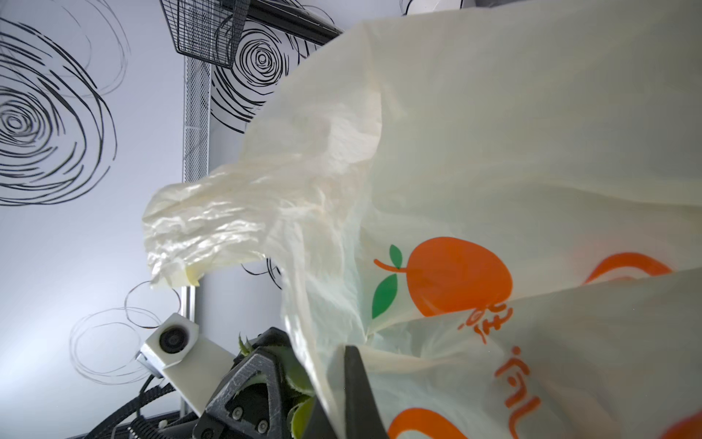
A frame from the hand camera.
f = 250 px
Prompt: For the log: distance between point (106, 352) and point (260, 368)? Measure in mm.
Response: 717

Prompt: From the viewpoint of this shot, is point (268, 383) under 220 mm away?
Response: yes

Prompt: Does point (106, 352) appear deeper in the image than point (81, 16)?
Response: yes

